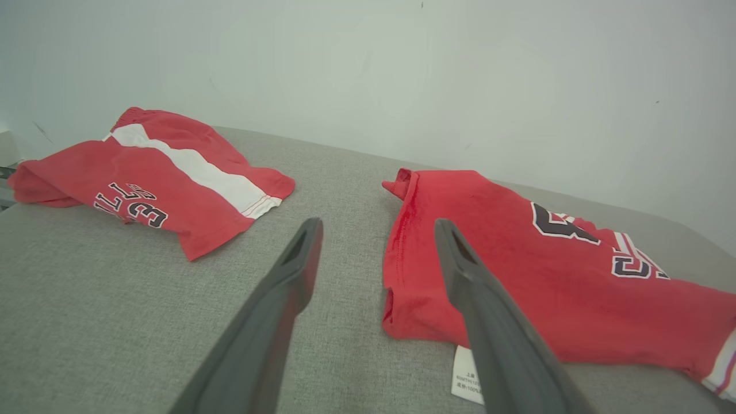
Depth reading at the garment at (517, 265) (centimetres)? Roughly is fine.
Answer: 26
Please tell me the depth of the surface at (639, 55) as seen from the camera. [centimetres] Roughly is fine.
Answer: 54
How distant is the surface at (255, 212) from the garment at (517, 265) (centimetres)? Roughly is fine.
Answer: 25
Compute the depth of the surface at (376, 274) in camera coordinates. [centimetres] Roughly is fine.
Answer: 24
